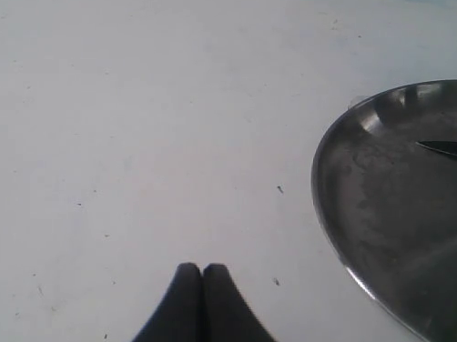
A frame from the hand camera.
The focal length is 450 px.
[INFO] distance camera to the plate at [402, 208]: 287 mm
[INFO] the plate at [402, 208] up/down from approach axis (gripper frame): 48 mm down
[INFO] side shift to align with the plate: 130 mm right
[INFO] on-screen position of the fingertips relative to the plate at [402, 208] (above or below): below
